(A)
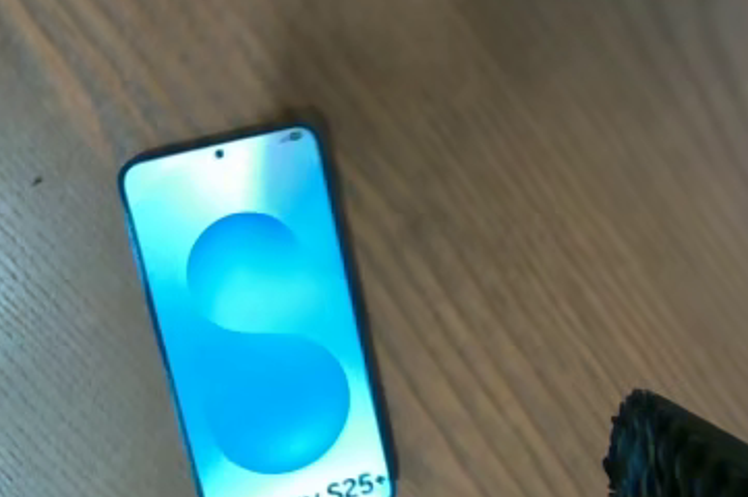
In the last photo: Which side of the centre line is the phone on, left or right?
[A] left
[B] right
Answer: [A]
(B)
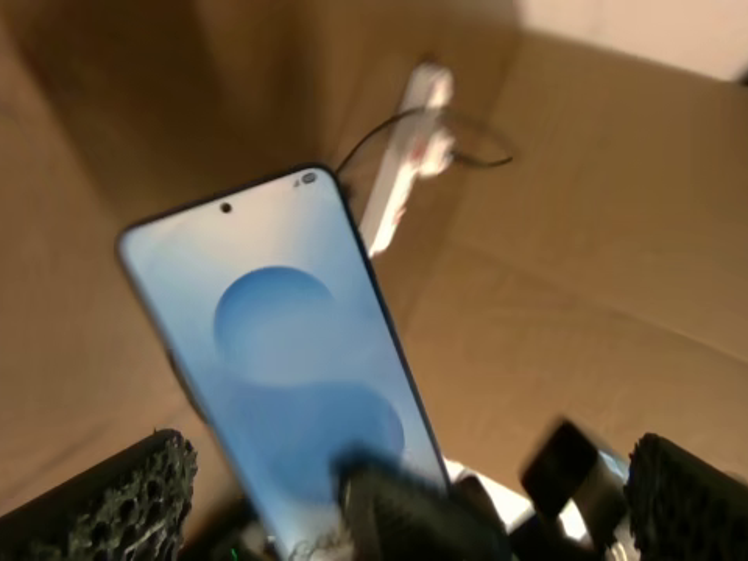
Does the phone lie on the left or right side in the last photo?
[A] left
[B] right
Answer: [A]
